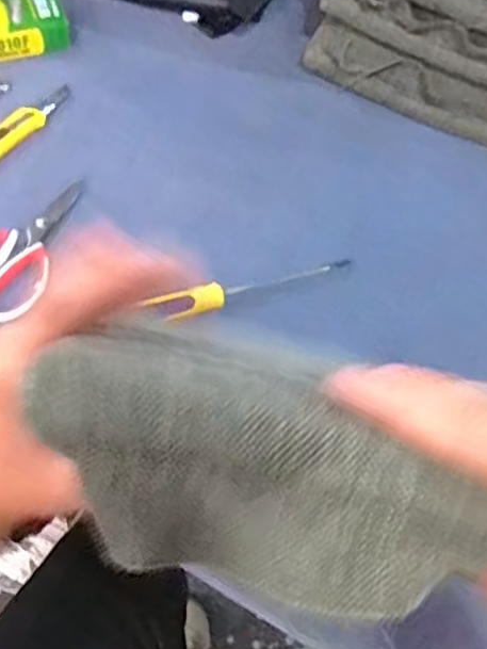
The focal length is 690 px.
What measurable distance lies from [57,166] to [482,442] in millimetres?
663

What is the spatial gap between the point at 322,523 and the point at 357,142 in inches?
25.67

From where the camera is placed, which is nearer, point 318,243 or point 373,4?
point 318,243

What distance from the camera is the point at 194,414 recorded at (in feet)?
0.75

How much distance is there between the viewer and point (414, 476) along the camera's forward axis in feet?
0.75

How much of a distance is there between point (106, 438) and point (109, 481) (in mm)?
18

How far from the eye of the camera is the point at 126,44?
0.91 m

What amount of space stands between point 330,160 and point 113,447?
0.63 meters

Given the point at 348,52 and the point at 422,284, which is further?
the point at 348,52

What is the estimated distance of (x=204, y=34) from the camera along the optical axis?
92.5 centimetres

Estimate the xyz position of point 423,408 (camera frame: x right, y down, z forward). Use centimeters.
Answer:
(5.5, 2.7, 22.4)

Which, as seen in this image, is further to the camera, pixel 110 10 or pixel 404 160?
pixel 110 10

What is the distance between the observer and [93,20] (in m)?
0.93

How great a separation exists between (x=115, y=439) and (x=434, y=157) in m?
0.66

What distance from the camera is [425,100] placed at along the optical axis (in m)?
0.86

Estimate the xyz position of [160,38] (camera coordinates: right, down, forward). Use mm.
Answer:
(-110, -359, 922)

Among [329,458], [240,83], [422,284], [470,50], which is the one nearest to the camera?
[329,458]

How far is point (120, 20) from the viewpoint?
0.94 meters

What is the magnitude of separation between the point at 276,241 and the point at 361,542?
0.52 m

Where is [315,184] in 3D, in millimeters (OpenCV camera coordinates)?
(73, -145, 780)

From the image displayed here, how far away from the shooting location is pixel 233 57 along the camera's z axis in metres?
0.91

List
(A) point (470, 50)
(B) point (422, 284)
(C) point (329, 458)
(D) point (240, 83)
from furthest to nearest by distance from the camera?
(D) point (240, 83) → (A) point (470, 50) → (B) point (422, 284) → (C) point (329, 458)

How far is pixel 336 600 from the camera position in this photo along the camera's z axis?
0.782 feet
